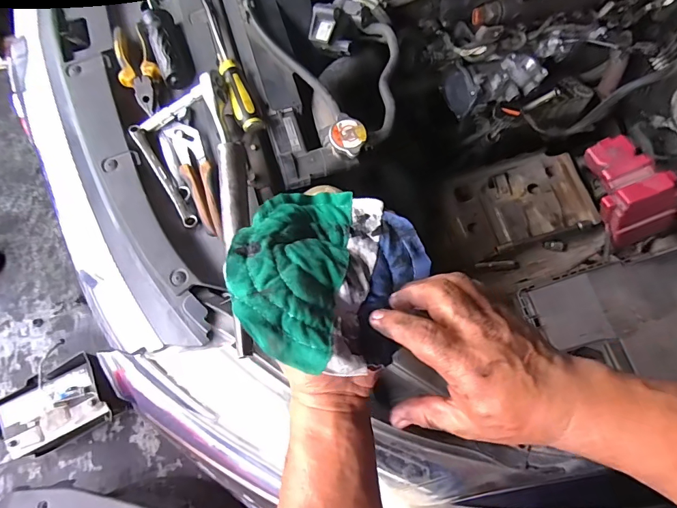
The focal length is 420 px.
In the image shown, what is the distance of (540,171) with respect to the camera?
2.408 ft

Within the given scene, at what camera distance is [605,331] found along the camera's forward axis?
44.6cm

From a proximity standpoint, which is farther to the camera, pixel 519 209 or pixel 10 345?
pixel 10 345

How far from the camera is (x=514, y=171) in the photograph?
2.426 ft

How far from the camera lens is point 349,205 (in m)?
0.399

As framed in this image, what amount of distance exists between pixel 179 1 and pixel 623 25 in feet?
2.393

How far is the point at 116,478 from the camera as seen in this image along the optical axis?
1.421 metres

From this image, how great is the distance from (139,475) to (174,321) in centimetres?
124.3

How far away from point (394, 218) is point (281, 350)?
0.162m

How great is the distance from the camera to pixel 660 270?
0.448 meters

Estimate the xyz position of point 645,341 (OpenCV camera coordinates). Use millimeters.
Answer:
(319, 91, 434)

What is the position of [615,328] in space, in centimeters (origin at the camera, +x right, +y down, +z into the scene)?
(29.4, 7.9, 44.5)

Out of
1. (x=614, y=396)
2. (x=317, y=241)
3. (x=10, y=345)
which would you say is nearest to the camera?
(x=614, y=396)

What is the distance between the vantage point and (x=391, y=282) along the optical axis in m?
0.370

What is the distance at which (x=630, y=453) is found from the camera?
258mm

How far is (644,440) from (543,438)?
5.6cm

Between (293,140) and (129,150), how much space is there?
21.5cm

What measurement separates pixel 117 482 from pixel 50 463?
240 mm

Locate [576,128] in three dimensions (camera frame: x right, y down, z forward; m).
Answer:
(0.406, -0.214, 0.714)

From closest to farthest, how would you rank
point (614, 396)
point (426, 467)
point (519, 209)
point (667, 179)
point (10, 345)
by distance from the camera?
point (614, 396) → point (426, 467) → point (667, 179) → point (519, 209) → point (10, 345)

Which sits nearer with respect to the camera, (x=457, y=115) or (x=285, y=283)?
(x=285, y=283)

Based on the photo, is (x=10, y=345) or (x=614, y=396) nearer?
(x=614, y=396)

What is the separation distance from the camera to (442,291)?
0.959ft
